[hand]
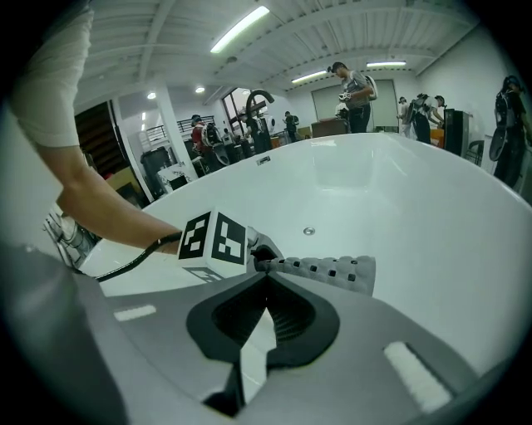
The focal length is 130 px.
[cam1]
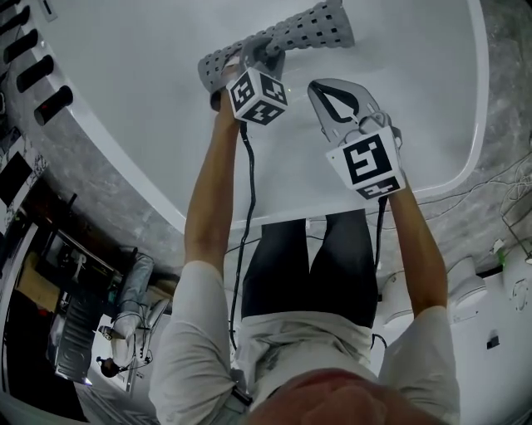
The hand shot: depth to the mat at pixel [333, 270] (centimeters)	17.2
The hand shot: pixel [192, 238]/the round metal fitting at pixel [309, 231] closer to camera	pixel [192, 238]
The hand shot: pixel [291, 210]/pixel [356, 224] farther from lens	pixel [291, 210]
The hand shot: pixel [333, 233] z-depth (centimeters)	63.7
